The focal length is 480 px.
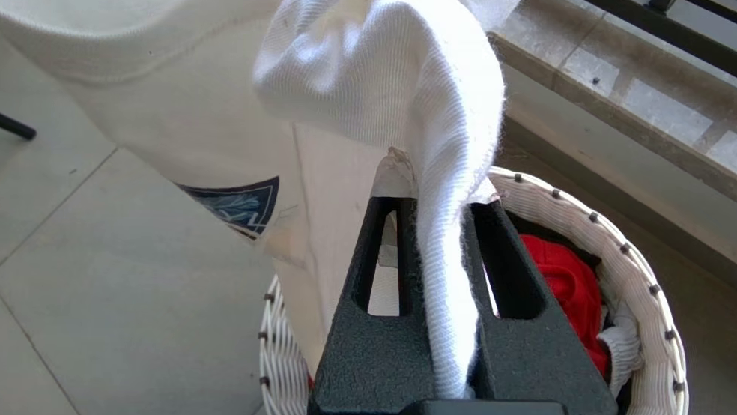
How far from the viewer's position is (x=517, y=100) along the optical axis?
2.380ft

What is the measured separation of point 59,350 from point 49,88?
0.616 meters

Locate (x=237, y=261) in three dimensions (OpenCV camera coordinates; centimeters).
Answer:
(-23.8, 9.7, 90.7)

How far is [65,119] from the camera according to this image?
110.9 centimetres

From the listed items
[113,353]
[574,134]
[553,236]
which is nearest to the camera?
[553,236]

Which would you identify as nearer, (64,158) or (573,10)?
(573,10)

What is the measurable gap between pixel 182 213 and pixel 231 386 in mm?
341

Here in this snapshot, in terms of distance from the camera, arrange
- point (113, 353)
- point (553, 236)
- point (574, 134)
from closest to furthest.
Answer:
1. point (553, 236)
2. point (574, 134)
3. point (113, 353)

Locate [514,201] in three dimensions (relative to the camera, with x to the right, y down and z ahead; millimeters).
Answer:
(156, -7, 509)

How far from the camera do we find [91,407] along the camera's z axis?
0.878 meters

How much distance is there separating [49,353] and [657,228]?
107.8cm

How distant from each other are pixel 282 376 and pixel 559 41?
49.6 centimetres

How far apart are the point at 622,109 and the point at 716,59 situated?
101mm

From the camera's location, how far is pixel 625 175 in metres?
0.667

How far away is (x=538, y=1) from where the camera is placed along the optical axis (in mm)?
600

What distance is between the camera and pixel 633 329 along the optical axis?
453 mm

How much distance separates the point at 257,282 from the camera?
88.7 cm

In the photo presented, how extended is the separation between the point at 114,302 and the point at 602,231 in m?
0.863

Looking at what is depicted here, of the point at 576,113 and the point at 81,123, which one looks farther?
the point at 81,123

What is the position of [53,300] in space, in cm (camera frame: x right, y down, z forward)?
(-60.7, 17.8, 96.7)

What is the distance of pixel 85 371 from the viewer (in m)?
0.904

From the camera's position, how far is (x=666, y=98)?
523 millimetres

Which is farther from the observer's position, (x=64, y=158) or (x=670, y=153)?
(x=64, y=158)
